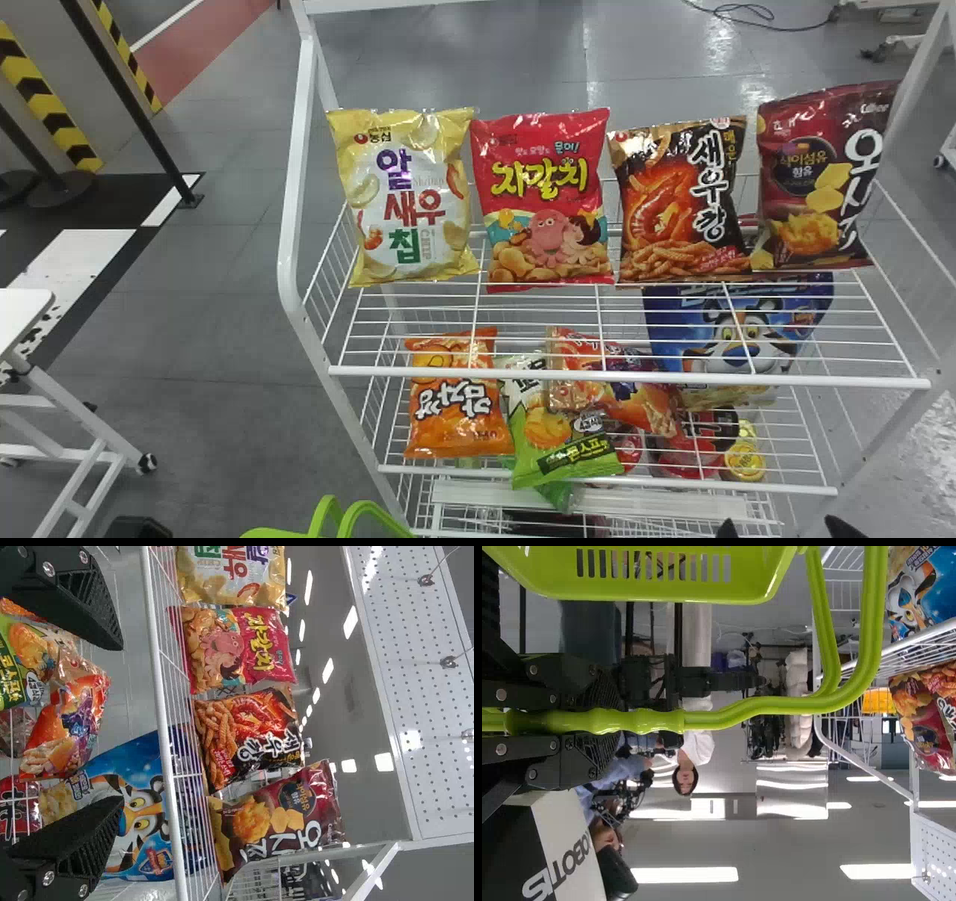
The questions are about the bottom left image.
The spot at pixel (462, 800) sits 53 cm from the camera.
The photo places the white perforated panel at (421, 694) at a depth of 56 cm.
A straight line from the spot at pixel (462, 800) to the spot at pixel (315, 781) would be 27 cm long.
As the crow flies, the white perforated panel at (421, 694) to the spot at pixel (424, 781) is 17 cm.
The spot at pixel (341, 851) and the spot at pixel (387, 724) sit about 26 cm from each other.
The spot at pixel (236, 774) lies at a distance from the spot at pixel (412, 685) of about 39 cm.
